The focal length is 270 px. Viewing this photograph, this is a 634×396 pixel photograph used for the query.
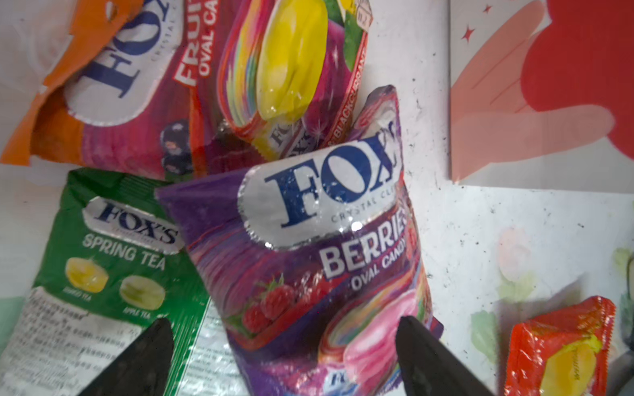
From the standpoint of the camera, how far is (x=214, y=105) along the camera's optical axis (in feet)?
0.318

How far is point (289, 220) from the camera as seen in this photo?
3.80 inches

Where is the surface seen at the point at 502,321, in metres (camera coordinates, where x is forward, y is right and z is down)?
(0.235, 0.142, 0.089)

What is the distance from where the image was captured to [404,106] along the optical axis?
18.0 cm

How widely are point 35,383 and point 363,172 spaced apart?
5.92 inches

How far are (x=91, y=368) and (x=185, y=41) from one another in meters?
0.131

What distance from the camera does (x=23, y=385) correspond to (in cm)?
9.8

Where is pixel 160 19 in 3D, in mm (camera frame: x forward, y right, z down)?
(101, -65, -69)

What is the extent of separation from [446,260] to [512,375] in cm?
10.1

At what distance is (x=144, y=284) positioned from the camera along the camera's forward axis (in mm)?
113

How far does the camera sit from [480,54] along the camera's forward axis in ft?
0.530

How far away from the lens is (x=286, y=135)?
117 mm

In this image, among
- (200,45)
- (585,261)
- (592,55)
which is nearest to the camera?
(200,45)

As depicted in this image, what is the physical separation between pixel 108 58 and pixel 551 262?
329 millimetres

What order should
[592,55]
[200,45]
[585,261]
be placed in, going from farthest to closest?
[585,261], [592,55], [200,45]

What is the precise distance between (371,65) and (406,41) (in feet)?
0.098

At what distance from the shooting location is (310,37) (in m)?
0.111

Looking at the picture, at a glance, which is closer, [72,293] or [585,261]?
[72,293]

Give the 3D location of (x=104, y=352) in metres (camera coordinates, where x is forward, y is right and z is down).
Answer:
(0.107, -0.088, 0.060)

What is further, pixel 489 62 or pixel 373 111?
pixel 489 62

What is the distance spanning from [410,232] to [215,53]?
0.363ft

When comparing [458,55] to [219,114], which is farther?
[458,55]

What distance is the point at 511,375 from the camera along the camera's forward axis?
0.229m
